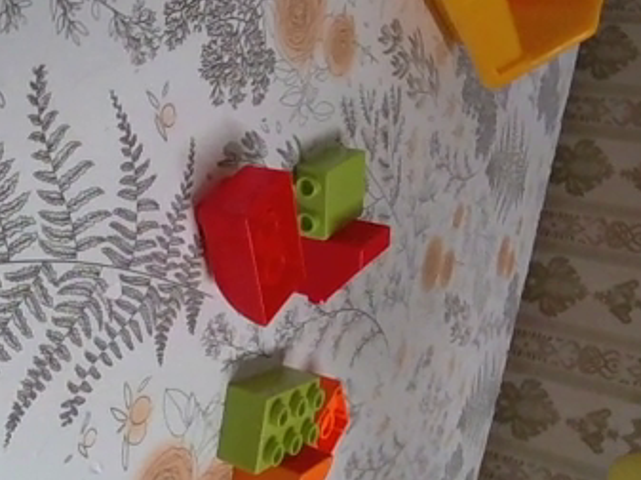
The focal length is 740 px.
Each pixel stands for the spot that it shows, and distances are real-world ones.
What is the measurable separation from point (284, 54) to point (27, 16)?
13.1cm

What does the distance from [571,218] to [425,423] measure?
404 mm

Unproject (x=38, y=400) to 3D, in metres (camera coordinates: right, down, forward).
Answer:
(-0.080, 0.046, 0.203)

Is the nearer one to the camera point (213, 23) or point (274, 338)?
point (213, 23)

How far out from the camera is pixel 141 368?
9.60 inches

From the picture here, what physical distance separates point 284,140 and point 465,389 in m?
0.433

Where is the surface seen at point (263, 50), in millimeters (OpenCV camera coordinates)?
(-22, -71, 276)

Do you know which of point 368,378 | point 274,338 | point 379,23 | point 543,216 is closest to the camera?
point 274,338

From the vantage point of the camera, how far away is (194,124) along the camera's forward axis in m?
0.246

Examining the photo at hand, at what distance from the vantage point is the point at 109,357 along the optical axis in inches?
8.98

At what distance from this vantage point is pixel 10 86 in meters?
0.174

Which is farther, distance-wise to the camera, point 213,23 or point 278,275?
point 278,275

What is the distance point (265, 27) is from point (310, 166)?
0.065 m

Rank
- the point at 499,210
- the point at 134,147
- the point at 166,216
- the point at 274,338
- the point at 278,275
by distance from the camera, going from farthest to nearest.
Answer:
the point at 499,210, the point at 274,338, the point at 278,275, the point at 166,216, the point at 134,147

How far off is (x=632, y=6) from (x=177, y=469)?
839 mm

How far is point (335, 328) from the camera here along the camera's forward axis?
1.277 feet

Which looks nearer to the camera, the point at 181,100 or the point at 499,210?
the point at 181,100

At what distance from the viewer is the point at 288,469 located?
30.7cm

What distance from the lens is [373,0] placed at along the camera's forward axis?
35.6 cm

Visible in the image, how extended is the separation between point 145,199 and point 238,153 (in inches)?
2.14

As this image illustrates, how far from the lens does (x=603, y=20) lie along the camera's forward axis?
920 mm

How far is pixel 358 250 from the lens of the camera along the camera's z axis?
31.7 cm

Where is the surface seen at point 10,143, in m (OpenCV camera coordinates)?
(-0.078, -0.024, 0.177)
